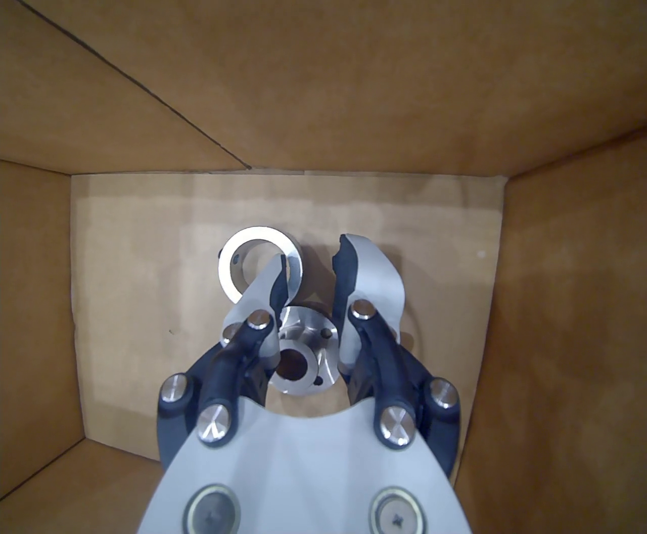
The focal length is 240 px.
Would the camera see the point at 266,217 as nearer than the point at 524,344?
No

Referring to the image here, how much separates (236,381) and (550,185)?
14.2 cm

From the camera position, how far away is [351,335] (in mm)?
82

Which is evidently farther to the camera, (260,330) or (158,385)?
(158,385)

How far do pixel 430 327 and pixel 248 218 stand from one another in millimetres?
128

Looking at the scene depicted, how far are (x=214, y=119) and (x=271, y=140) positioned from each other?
0.079ft

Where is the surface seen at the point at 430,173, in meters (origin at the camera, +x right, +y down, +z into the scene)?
(0.065, -0.048, 0.129)

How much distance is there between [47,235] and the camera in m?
0.16

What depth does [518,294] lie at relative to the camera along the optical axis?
0.11 meters

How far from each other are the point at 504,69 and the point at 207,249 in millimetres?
159

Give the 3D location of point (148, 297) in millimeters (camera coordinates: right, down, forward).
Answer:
(-116, 26, 166)

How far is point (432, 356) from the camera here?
0.457ft

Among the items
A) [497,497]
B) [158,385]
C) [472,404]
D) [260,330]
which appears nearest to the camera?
[260,330]

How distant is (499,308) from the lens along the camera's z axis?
0.12 meters

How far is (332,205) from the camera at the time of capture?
14.0cm

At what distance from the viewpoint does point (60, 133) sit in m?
0.09

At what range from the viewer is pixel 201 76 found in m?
0.06
